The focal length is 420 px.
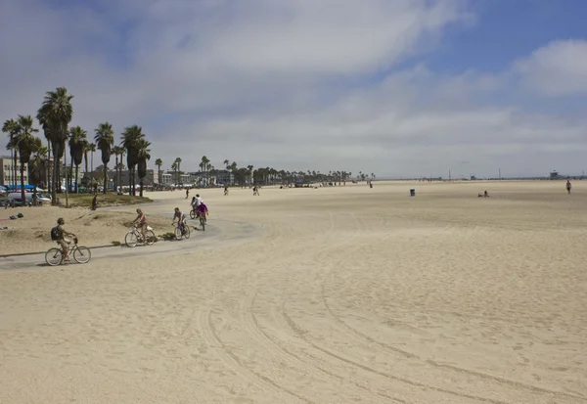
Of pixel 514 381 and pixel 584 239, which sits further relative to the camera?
pixel 584 239

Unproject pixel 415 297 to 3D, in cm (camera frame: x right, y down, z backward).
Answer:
(303, 239, -1041)

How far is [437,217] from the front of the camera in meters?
31.7

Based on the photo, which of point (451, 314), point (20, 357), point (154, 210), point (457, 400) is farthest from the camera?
point (154, 210)

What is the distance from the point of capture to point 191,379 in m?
5.95

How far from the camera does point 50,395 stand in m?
5.46

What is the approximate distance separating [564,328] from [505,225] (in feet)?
63.8

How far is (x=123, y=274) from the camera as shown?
13523mm

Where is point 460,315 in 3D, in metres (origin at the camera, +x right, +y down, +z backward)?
(3.59, 2.44, -9.00)

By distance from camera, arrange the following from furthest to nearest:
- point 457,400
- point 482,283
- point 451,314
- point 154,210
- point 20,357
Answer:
point 154,210, point 482,283, point 451,314, point 20,357, point 457,400

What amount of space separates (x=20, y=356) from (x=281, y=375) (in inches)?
170

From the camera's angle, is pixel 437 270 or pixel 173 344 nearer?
pixel 173 344

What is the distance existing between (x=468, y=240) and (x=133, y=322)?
53.3 ft

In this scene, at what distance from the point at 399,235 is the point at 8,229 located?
20.1 meters

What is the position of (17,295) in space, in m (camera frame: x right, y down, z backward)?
(-7.16, 2.43, -10.84)

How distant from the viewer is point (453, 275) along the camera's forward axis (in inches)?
506

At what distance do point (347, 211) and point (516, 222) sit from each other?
50.6ft

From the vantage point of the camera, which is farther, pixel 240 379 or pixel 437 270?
pixel 437 270

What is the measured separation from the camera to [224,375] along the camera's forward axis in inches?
239

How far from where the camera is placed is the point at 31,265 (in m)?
15.4

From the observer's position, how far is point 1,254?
17391 mm

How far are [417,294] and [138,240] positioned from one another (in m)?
14.2

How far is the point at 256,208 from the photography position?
45500 millimetres
